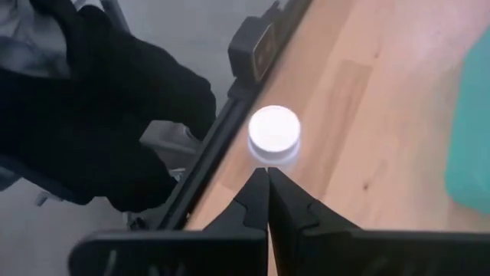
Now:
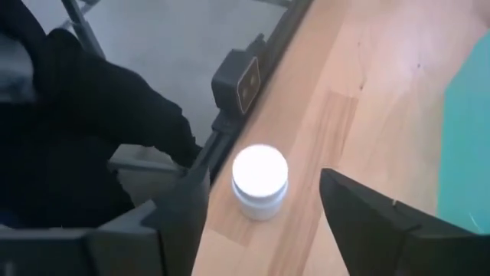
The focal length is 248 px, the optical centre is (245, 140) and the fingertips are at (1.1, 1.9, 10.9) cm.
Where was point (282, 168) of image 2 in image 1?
[294, 126]
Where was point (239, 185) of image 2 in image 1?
[255, 141]
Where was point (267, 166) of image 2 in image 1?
[281, 125]
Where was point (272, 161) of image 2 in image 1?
[286, 119]
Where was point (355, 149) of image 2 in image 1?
[368, 113]
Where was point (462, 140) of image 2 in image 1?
[474, 104]
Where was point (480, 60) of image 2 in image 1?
out of view
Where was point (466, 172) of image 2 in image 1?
[475, 132]
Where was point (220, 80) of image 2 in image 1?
[236, 47]
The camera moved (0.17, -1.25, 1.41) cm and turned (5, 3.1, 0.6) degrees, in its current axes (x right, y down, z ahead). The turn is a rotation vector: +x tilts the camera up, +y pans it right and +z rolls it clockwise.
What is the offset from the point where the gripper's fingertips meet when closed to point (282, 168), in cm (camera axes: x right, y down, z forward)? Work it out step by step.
Same point in image 1: (294, 126)
Lens distortion: small
Without the rotation = (294, 126) rotated by (-5, -3.1, -0.6) degrees = (280, 147)
Shift in y = 147 - 168 = -21 px
Pixels from centre = 147 - 140 = 7 px
Depth = (focal length * move down - pixels from centre * move ahead) / shift = (248 * (-1.25) - 7 * 1.41) / (-21) = (-310 - 9.87) / (-21) = -319.87 / (-21) = 15.2 cm
Right of the camera = (x - centre x) * depth / focal length = (282 - 245) * 15.2 / 248 = 2.3 cm
Down from the camera = (y - centre y) * depth / focal length = (168 - 140) * 15.2 / 248 = 1.7 cm
Offset = (right, down, depth) - fingertips = (2.3, 1.7, 15.2) - (1.1, 1.9, 10.9) = (1.2, -0.2, 4.3) cm
Between the fingers? no
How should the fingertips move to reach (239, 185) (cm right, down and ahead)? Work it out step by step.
Same point in image 1: (255, 141)
Lens distortion: small
Without the rotation = (255, 141) rotated by (-5, -3.1, -0.6) degrees = (242, 163)
Shift in y = 163 - 185 = -22 px
Pixels from centre = 163 - 140 = 23 px
Depth = (focal length * move down - pixels from centre * move ahead) / shift = (248 * (-1.25) - 23 * 1.41) / (-22) = (-310 - 32.43) / (-22) = -342.43 / (-22) = 15.6 cm
Right of the camera = (x - centre x) * depth / focal length = (239 - 245) * 15.6 / 248 = -0.4 cm
Down from the camera = (y - centre y) * depth / focal length = (185 - 140) * 15.6 / 248 = 2.8 cm
Offset = (right, down, depth) - fingertips = (-0.4, 2.8, 15.6) - (1.1, 1.9, 10.9) = (-1.5, 0.9, 4.7) cm
Between the fingers? no
